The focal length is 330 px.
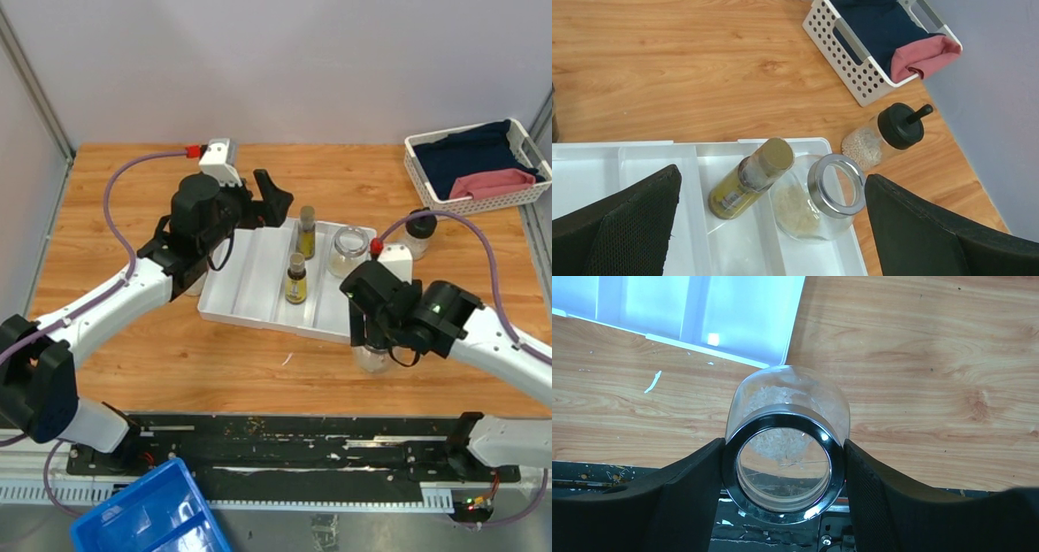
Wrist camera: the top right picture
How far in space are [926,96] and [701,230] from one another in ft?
1.802

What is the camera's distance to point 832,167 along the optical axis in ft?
1.156

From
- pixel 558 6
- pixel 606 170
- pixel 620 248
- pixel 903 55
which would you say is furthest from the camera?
pixel 903 55

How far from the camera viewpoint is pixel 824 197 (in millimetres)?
330

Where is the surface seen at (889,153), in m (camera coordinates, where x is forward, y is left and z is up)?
(0.465, -0.132, -0.022)

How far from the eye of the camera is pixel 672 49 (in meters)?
0.449

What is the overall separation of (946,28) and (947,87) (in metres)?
0.129

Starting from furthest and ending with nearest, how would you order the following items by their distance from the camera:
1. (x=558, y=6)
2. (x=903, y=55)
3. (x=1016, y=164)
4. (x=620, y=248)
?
(x=1016, y=164)
(x=903, y=55)
(x=558, y=6)
(x=620, y=248)

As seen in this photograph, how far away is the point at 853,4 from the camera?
600mm

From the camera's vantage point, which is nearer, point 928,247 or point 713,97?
point 928,247

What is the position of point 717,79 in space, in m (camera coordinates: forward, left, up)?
(0.464, 0.113, 0.084)

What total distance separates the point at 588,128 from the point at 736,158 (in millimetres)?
175

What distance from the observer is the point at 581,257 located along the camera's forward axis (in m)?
0.070

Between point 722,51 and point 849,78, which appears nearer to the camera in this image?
point 722,51

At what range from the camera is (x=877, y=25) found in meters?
0.620

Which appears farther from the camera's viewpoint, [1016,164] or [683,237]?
[1016,164]

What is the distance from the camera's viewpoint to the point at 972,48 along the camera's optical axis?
0.693 metres

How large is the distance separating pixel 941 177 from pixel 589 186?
55.7 centimetres

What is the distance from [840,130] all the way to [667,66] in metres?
0.282

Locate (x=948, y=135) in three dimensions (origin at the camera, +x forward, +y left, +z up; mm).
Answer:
(677, -310, 4)

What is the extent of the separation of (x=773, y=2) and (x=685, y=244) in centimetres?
44.9

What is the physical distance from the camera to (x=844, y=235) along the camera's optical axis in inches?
16.58

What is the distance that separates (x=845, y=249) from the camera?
420 millimetres
